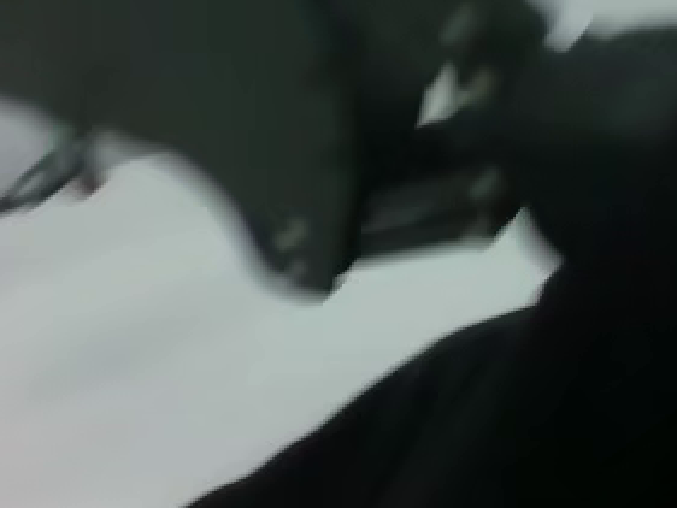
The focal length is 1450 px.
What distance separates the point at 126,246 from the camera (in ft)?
2.262

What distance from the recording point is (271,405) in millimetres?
480

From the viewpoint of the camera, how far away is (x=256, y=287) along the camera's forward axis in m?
0.592

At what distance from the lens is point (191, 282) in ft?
2.027

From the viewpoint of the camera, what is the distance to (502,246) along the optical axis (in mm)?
565

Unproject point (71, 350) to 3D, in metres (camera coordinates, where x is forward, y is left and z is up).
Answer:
(0.576, 0.102, -0.037)

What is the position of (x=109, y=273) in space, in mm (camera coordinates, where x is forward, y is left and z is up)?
(659, 101, -8)

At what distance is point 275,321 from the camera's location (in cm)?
55.0

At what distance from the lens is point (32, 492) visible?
466 millimetres

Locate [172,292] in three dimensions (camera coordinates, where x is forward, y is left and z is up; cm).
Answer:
(61.3, 6.8, -1.6)

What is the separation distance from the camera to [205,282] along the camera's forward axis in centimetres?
61.3

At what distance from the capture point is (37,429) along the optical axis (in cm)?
51.1

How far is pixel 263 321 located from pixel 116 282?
11.1 cm
